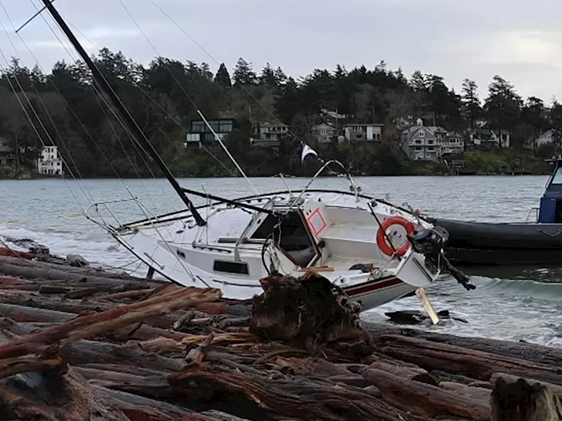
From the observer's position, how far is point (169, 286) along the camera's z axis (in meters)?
10.3

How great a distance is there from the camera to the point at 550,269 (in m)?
21.9

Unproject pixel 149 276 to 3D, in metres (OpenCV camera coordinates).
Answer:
(-2.42, 1.23, 14.51)

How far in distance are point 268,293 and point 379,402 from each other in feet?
7.70

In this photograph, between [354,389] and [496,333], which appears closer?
[354,389]

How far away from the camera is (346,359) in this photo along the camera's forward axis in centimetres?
698

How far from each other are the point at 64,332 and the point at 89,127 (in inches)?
2342

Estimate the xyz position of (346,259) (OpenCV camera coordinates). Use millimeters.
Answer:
(1114, 825, 13215)

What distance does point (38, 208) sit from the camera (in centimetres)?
5998

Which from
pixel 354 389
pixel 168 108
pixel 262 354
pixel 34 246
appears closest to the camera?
pixel 354 389

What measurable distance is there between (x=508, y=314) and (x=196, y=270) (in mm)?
6621

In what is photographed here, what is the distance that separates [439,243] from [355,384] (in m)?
6.59

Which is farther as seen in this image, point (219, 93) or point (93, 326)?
point (219, 93)

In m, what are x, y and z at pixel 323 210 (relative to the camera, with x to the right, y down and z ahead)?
(0.75, 0.00, 13.77)

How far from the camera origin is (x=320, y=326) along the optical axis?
7092mm

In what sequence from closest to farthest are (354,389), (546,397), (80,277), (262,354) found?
(546,397), (354,389), (262,354), (80,277)

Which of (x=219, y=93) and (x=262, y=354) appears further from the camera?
(x=219, y=93)

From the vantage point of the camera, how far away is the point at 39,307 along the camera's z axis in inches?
341

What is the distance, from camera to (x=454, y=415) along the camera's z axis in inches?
198

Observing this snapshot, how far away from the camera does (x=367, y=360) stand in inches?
275

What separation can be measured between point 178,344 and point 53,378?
2775 millimetres

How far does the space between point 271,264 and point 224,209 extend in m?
2.47

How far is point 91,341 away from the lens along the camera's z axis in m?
6.05
